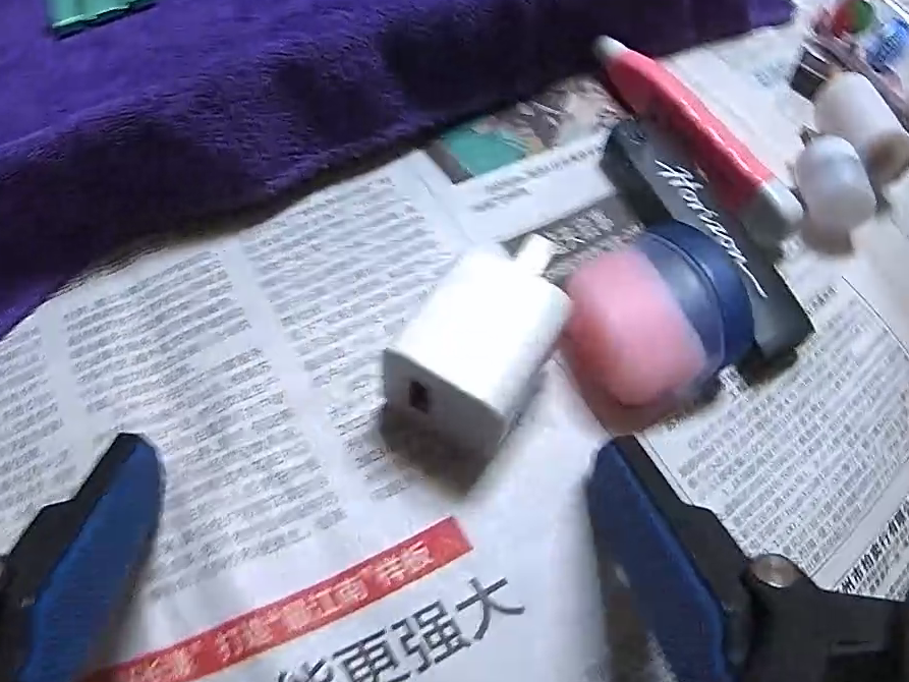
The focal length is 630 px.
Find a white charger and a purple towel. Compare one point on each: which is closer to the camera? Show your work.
White charger: at (471, 356), depth ≈ 10.6 cm
Purple towel: at (201, 75), depth ≈ 13.7 cm
Compare the depths: 10.6 < 13.7
Answer: white charger
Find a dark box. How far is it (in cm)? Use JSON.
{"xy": [778, 309], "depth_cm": 12.8}
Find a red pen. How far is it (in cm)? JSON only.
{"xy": [698, 129], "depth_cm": 15.8}
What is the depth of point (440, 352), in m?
0.106
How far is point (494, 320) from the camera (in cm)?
11.0
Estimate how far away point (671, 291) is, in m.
0.120
